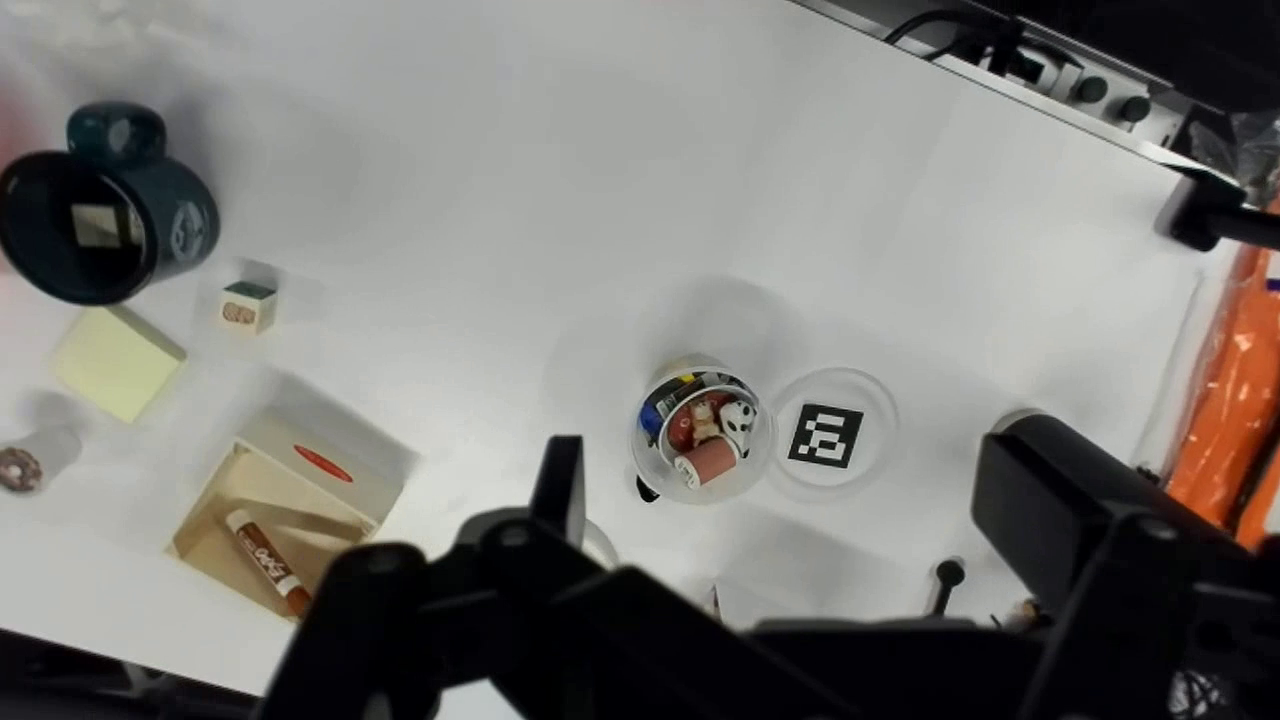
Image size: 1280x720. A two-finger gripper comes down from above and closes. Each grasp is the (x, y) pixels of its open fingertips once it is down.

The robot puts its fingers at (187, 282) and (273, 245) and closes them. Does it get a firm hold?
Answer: No

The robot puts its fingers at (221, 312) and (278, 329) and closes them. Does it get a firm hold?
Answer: Yes

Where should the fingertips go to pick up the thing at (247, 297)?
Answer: [[239, 344], [265, 265]]

